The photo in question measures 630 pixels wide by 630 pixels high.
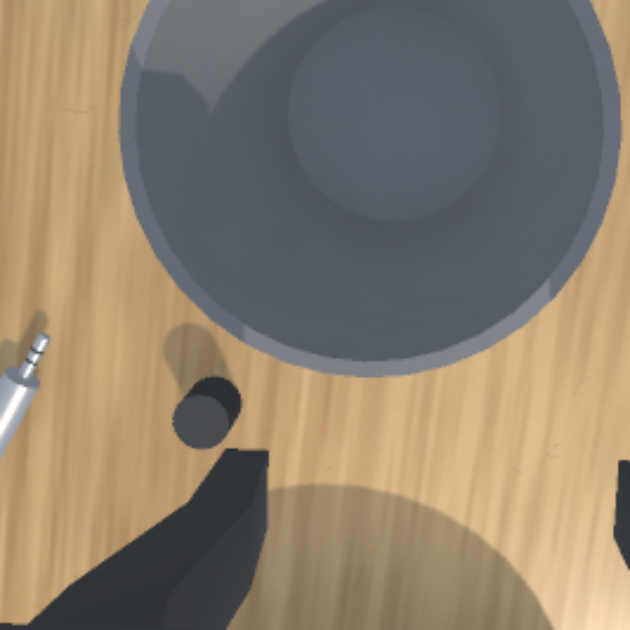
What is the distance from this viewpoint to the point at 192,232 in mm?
191

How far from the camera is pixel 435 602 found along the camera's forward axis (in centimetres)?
29.0

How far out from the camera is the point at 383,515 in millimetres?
286

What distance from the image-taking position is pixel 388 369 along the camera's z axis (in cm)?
18.1

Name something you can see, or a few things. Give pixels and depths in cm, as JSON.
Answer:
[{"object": "cup", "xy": [369, 123], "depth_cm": 25.7}, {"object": "cap", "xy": [206, 411], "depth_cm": 26.8}]

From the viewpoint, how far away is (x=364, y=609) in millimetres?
293

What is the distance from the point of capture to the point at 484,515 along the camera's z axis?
0.926 feet

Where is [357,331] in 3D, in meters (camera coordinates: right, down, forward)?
(0.008, 0.003, 0.193)

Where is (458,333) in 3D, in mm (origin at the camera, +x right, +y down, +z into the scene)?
(26, 3, 182)

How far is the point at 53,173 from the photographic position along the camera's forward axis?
0.905 feet

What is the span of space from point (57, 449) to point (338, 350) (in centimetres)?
13.7

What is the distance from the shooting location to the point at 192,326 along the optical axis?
0.28 metres
